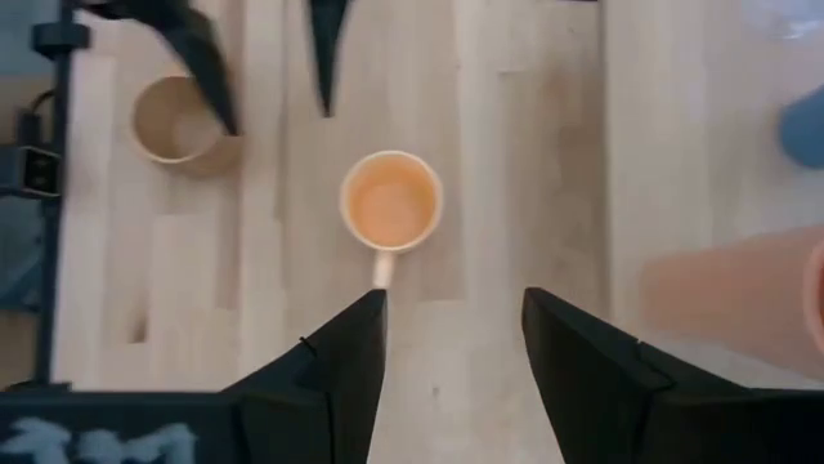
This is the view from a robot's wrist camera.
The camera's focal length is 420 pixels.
[request] Interpolating halfway from the blue cup toward the handle, is the new point to the left or right of where you started?
[reply] Left
[request] If the aim is to nudge the orange handled mug so it ends up nearer the blue cup, should the gripper contact the orange handled mug on its left or right side from the camera's perspective?
[reply] Left
[request] In a y-up frame laid over the photo, is the y component of the offset vector from the handle toward the blue cup positive or negative?
[reply] Positive
[request] Sorting by position in the frame with the lowest in the image listed first, which of the blue cup or the orange handled mug comes first?
[reply] The orange handled mug
[request] Moving at the same steady speed straight from the camera, which could the gripper reach last, the blue cup or the orange handled mug?
[reply] The orange handled mug
